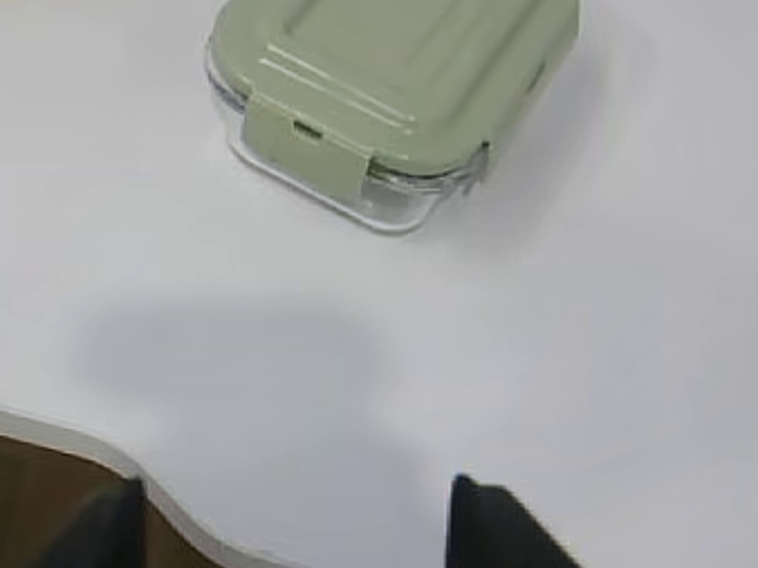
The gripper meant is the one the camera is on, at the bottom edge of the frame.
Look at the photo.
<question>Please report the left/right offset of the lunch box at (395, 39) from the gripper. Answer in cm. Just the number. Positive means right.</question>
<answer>+4.1</answer>
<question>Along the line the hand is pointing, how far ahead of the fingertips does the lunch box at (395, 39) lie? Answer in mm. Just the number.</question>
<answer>291</answer>
